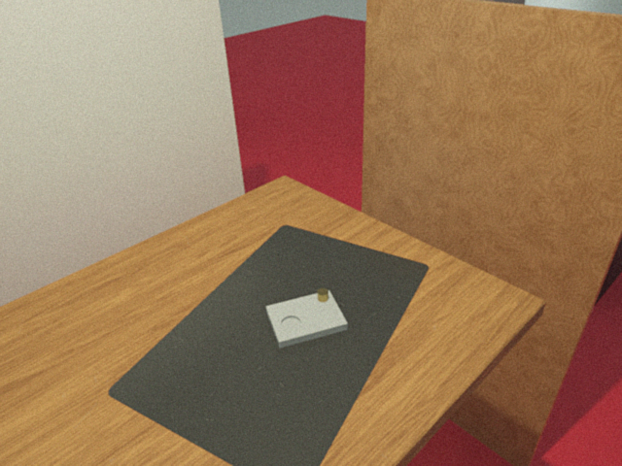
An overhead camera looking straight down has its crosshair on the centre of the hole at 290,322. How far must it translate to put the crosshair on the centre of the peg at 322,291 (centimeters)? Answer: 6
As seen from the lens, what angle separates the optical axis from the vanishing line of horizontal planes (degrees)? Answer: 35
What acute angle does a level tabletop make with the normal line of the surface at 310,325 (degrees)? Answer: 90
